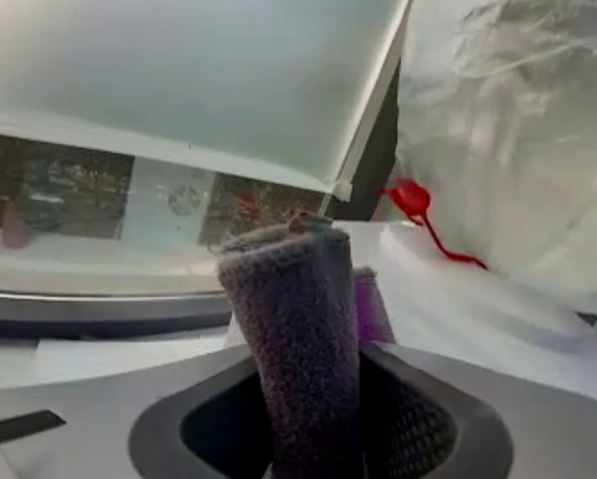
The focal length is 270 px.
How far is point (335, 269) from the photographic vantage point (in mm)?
74

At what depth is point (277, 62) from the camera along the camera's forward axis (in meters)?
0.53

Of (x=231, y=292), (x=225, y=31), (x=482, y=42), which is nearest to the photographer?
(x=231, y=292)

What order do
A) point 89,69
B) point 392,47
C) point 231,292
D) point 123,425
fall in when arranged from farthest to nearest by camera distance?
point 392,47
point 89,69
point 231,292
point 123,425

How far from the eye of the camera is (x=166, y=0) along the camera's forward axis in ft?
1.17

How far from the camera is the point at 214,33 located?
433 millimetres

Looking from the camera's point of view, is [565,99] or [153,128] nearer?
[565,99]

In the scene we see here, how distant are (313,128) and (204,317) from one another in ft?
1.82

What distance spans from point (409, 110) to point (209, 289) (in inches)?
27.66

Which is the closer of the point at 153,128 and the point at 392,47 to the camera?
the point at 153,128

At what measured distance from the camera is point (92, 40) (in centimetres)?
33.2

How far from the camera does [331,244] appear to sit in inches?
2.92

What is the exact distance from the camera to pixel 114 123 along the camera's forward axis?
16.70 inches

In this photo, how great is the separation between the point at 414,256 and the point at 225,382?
0.473 ft

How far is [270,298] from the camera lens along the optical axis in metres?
0.07

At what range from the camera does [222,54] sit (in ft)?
1.52

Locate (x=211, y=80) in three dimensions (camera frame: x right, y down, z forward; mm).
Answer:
(-181, -313, 481)

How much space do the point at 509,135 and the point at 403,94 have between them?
9.6 centimetres

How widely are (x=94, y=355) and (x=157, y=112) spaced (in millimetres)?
487

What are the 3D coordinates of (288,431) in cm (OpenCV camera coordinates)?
(-0.4, 6.2, 7.9)

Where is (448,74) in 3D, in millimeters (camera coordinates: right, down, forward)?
(86, -95, 126)

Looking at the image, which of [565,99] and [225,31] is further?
[225,31]

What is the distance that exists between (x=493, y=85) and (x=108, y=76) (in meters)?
0.55
